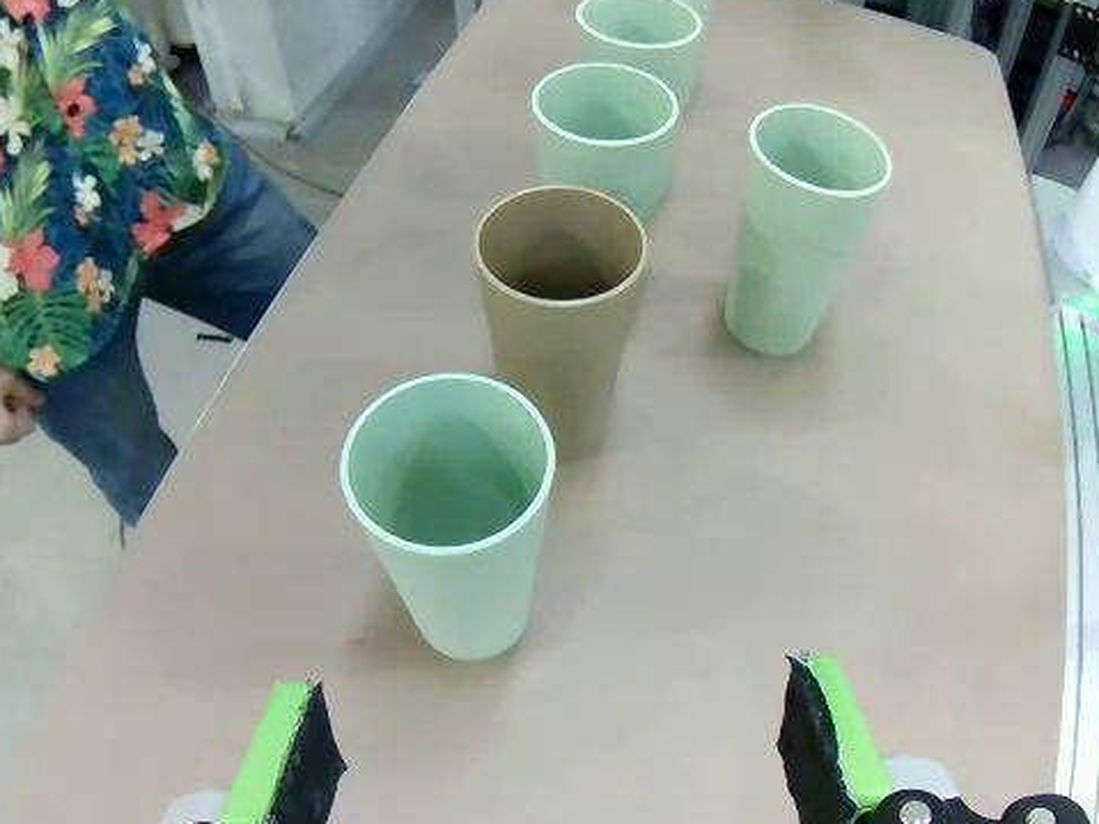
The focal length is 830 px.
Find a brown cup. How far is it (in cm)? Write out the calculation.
Position in the image: (558, 249)
Edges: (489, 322), (632, 322)
Apparent span = 632 - 489 = 143 px
Actual span ≈ 7.2 cm
Distance from the camera = focal length × actual span / apparent span = 830 × 7.2 / 143 = 41.8 cm
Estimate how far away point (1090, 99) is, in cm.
226.3
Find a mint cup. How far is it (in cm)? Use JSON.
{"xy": [604, 115], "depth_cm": 52.5}
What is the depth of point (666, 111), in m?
0.485
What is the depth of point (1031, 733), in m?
0.404
